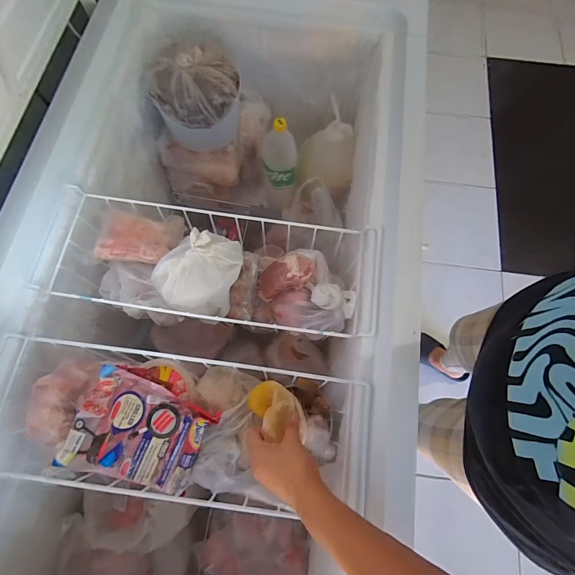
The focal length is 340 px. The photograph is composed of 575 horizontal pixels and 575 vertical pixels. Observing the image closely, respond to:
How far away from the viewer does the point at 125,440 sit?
0.508m

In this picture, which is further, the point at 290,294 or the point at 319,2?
the point at 319,2

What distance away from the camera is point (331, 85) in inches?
35.66

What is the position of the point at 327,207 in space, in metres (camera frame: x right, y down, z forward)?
(0.101, -0.204, 0.869)

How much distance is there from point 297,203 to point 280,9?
43.7 centimetres

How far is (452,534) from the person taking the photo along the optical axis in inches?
35.83

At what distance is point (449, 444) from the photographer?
576 millimetres

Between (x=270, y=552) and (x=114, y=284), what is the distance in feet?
2.120

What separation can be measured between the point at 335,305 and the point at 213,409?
0.271m

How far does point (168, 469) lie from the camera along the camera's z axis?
1.687ft

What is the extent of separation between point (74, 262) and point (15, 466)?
345mm

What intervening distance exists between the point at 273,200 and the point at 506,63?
158.7 centimetres

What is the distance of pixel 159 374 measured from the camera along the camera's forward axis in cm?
57.7

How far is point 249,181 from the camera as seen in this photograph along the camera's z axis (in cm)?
101.7

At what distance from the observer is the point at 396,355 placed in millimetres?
518

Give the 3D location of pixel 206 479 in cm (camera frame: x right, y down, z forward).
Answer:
(-12.4, 29.4, 52.6)

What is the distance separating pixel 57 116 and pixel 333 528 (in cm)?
92.1

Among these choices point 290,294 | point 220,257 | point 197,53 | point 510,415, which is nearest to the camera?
point 510,415

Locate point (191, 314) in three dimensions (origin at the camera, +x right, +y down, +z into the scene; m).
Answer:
(-0.164, 0.046, 0.583)

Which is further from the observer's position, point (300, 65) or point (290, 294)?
point (300, 65)

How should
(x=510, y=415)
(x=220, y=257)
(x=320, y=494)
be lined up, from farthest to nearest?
(x=220, y=257) > (x=320, y=494) > (x=510, y=415)

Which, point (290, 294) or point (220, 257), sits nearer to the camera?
point (220, 257)

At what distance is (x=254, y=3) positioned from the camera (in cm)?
75.4
